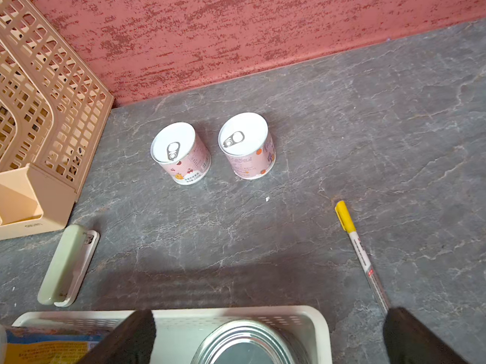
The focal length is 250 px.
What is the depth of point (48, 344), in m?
0.235
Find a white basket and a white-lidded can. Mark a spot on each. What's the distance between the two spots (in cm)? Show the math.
White basket: pixel (174, 354), depth ≈ 29.7 cm
White-lidded can: pixel (179, 150), depth ≈ 38.0 cm
Offset in the image plane ≈ 23.7 cm
Depth offset = 38.0 − 29.7 = 8.3 cm
Distance = √(offset in the image plane² + depth offset²) = √(23.7² + 8.3²) = 25.1 cm
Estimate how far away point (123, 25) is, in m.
0.473
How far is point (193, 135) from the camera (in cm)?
38.6
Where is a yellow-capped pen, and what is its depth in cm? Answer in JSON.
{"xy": [342, 211], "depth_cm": 32.7}
